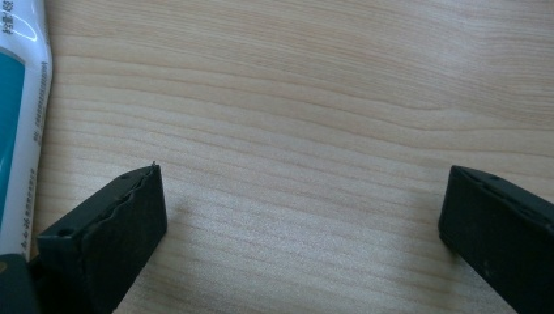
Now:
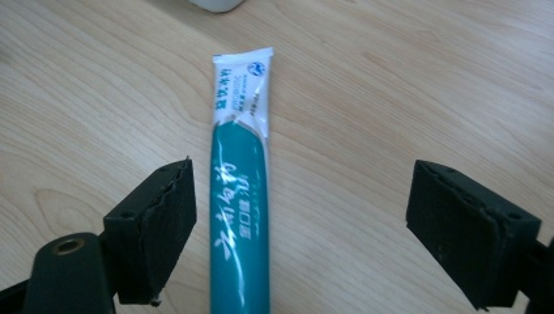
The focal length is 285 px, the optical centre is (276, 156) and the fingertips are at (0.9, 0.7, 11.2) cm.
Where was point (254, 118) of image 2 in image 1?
[11, 37]
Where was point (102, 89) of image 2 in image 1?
out of view
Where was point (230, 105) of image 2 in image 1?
out of view
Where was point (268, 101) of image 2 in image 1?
[45, 18]
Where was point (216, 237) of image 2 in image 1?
out of view
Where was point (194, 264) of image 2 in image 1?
out of view
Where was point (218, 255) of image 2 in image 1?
out of view
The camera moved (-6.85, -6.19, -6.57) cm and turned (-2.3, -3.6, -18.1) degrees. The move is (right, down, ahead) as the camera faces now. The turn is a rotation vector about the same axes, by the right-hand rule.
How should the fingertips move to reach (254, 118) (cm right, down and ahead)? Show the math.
Match in image 1: (11, 37)
Lens distortion: small
Without the rotation = (11, 37) rotated by (2.3, 3.6, 18.1) degrees = (86, -42)
Shift in x = 86 - 254 = -168 px
Pixels from centre = 86 - 276 = -190 px
Depth = (focal length · move right - pixels from centre · move ahead) / shift = (285 · (-6.85) - (-190) · (-6.57)) / (-168) = (-1952.25 - 1248.3) / (-168) = -3200.55 / (-168) = 19.1 cm
Right of the camera = (x - centre x) · depth / focal length = (254 - 276) · 19.1 / 285 = -1.5 cm
Down from the camera = (y - centre y) · depth / focal length = (118 - 156) · 19.1 / 285 = -2.5 cm
From the fingertips = (right, down, depth) - fingertips = (-1.5, -2.5, 19.1) - (0.9, 0.7, 11.2) = (-2.4, -3.2, 7.9) cm
Between the fingers? no
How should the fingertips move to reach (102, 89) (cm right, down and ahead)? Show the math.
Match in image 1: out of view, so can't triangulate
Depth ≈ 20.2 cm
Right of the camera ≈ -12.5 cm
Down from the camera ≈ -4.8 cm
From the fingertips = (right, down, depth) - fingertips = (-12.5, -4.8, 20.2) - (0.9, 0.7, 11.2) = (-13.4, -5.5, 9.0) cm
Between the fingers? no
